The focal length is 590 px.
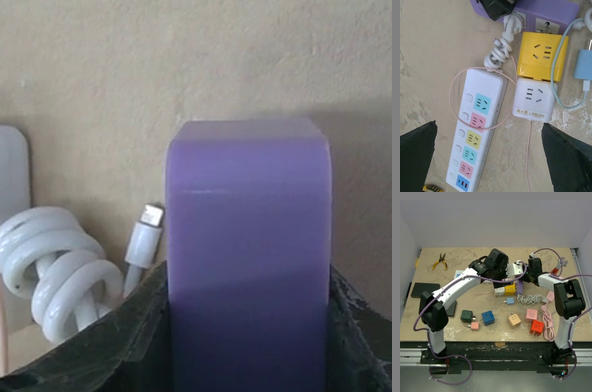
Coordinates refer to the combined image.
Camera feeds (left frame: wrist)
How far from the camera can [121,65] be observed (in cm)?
20.4

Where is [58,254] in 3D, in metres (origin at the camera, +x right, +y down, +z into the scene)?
(-0.046, 0.020, 0.206)

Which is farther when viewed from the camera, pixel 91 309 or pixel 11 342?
pixel 11 342

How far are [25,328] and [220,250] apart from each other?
0.471 feet

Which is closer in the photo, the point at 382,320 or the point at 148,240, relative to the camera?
the point at 382,320

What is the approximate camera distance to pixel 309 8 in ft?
0.542

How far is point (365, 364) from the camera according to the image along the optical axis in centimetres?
8.2

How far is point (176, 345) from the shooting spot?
0.115 meters

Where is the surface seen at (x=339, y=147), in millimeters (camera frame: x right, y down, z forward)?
(41, -14, 165)

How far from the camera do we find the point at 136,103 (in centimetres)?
20.2

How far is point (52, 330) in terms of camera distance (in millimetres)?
193

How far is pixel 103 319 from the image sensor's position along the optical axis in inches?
4.11

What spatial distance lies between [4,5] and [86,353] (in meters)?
0.180

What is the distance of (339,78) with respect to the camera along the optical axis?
0.163 meters

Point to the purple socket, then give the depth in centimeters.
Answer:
[249, 253], 10.9 centimeters

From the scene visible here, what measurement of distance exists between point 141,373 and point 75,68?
0.152 meters

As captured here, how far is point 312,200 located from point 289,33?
0.264 feet

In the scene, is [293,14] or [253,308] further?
[293,14]
